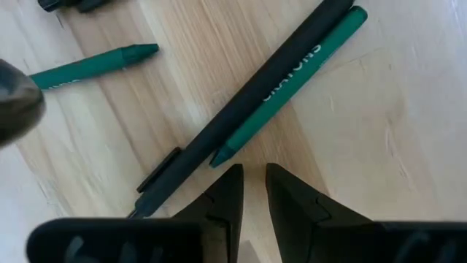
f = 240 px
Operator: From the camera's view, which of left or right makes the statement 'the black pen @ 248,103 lies to the ___ of the green crayon' true?
Robot: right
Operator: Going left to right through the image, is the green crayon the first of the green crayon and the black pen @ 248,103 you would count?
Robot: yes
